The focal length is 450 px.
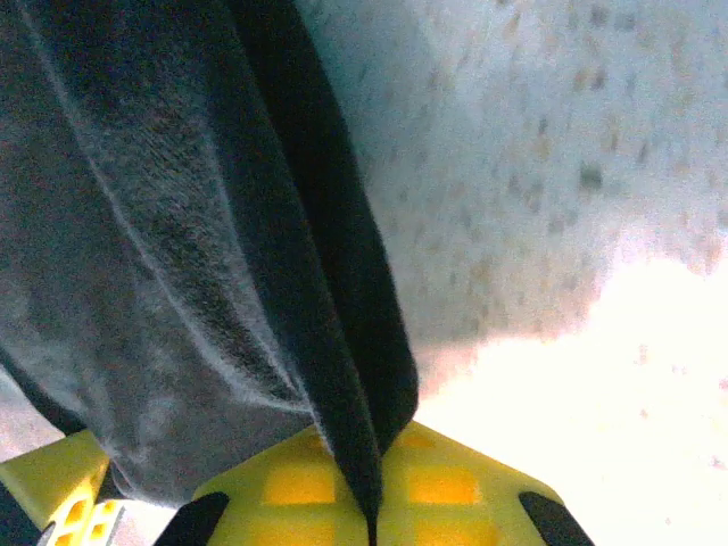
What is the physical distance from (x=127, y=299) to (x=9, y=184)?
0.049 m

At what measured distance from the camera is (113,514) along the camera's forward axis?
20.4cm

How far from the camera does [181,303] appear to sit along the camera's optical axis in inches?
4.41

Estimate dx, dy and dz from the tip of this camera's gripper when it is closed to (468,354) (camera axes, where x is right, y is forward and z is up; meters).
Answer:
(0.021, 0.006, 0.017)

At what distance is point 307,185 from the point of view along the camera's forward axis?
0.287ft

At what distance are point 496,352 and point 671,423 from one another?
37mm

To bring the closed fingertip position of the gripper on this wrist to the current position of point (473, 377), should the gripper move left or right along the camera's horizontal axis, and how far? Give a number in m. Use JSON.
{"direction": "right", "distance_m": 0.024}

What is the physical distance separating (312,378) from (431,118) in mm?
50

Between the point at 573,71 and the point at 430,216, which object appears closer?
the point at 573,71

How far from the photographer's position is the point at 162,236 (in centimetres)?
10.7

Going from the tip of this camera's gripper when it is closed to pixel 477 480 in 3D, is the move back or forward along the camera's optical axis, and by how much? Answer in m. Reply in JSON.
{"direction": "back", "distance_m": 0.026}

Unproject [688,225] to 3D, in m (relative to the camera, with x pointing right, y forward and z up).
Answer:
(0.049, 0.067, 0.008)

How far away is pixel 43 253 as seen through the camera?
0.480 feet

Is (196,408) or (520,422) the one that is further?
(196,408)

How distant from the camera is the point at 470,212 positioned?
0.264ft

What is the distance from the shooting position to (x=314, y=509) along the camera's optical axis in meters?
0.059

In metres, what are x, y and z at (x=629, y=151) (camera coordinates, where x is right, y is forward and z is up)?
(0.039, 0.065, 0.019)

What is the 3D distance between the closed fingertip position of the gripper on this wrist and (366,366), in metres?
0.016

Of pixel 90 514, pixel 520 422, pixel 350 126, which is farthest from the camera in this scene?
pixel 90 514

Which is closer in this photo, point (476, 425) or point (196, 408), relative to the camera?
point (476, 425)

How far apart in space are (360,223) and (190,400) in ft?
0.311

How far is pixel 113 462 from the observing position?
188 mm

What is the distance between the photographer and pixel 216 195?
0.094 m

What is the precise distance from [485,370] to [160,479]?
0.475 ft

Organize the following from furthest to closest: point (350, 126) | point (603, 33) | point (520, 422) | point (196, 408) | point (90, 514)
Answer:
1. point (90, 514)
2. point (196, 408)
3. point (520, 422)
4. point (350, 126)
5. point (603, 33)

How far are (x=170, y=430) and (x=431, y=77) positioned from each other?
14.7 centimetres

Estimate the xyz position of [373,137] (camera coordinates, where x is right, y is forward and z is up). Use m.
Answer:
(0.001, 0.080, 0.025)
